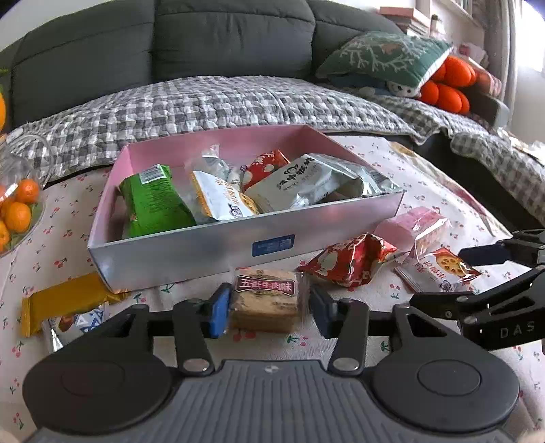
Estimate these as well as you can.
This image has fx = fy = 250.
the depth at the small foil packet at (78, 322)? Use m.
approx. 0.120 meters

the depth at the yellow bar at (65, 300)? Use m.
approx. 0.136 meters

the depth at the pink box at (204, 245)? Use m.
approx. 0.156 meters

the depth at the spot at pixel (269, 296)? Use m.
approx. 0.140 meters

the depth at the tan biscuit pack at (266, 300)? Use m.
approx. 0.138 meters

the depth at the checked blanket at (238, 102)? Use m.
approx. 0.358 meters

